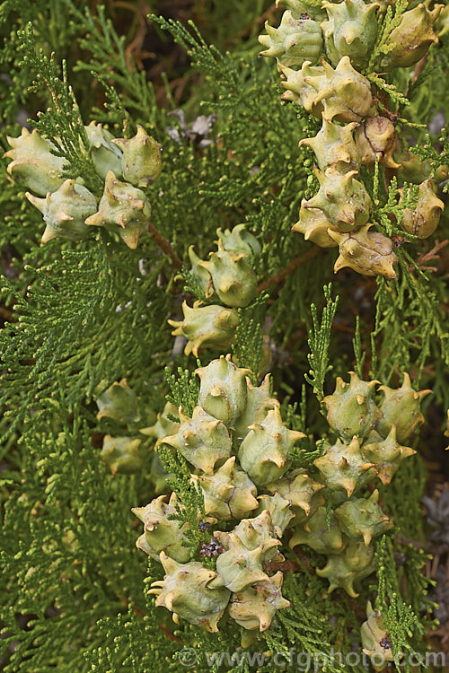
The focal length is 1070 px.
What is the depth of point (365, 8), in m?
0.271
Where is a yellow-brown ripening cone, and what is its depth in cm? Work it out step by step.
Location: (191, 593)
Opposite edges: (160, 559), (220, 617)
Apparent span = √((220 − 160)² + (617 − 559)²) = 83 px
Physical span ≈ 2.0 cm
Depth = focal length × physical span / apparent span = 1070 × 2.0 / 83 = 25.8 cm
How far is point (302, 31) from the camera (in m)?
0.282
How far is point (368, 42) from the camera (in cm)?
27.4
